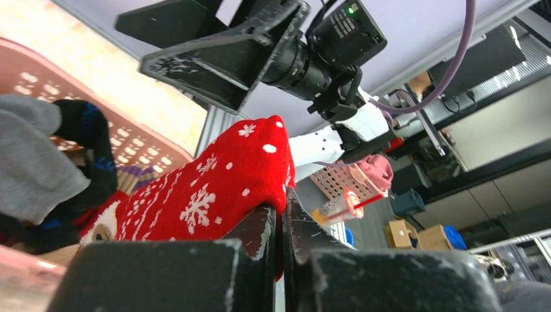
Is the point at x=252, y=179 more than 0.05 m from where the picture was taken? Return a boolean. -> True
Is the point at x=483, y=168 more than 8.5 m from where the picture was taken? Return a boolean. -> False
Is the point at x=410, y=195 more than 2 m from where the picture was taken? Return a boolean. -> True
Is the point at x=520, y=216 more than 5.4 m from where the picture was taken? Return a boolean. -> False
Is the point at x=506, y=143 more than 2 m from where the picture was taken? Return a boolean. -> True
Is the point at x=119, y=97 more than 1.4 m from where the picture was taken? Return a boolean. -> False
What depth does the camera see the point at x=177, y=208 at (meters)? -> 0.14 m
